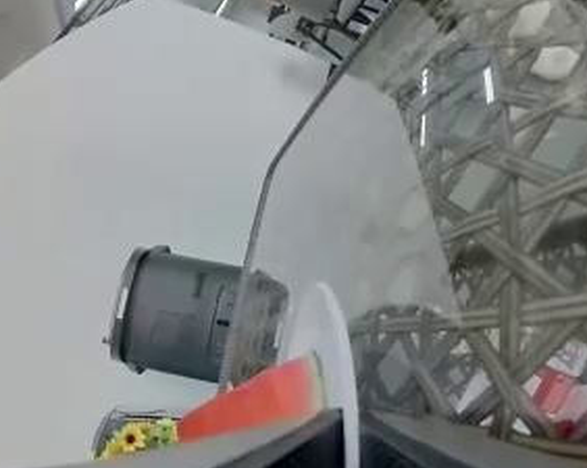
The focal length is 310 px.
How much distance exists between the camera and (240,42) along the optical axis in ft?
8.670

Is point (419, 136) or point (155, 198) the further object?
point (155, 198)

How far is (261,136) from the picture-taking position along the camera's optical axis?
2478mm

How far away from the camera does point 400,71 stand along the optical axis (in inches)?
8.56

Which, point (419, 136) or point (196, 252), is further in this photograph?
point (196, 252)

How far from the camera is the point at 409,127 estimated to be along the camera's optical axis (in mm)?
185

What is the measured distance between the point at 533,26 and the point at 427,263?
128mm

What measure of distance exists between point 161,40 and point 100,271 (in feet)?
6.208

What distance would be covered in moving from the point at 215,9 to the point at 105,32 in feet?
15.751

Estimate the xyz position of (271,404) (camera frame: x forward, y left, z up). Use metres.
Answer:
(0.135, 0.012, -0.078)

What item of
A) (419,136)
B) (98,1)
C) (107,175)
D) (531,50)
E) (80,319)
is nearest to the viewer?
(531,50)

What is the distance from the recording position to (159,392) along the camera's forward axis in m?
1.761

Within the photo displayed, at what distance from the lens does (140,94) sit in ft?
7.228

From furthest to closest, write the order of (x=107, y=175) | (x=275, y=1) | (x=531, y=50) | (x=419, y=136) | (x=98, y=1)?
(x=275, y=1) > (x=98, y=1) > (x=107, y=175) > (x=419, y=136) > (x=531, y=50)

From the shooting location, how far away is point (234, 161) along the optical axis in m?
2.339

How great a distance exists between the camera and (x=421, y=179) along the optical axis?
16.2 cm

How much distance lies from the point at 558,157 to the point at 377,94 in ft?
0.591

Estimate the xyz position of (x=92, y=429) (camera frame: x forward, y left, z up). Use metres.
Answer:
(1.582, 1.243, -1.131)

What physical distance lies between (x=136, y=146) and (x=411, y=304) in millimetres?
2354

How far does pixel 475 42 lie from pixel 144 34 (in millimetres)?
3019

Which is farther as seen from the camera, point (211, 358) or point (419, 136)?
point (211, 358)

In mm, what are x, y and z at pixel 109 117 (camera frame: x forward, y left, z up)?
(2078, 1317, 818)

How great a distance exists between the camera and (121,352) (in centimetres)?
123.1
